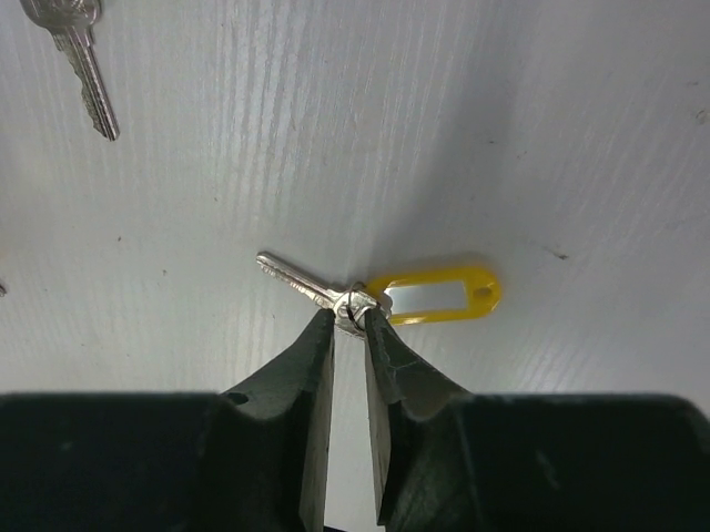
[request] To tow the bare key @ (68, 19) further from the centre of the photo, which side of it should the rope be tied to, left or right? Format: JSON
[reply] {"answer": "left"}
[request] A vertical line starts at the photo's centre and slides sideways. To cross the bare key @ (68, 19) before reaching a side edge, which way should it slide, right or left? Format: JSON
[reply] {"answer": "left"}
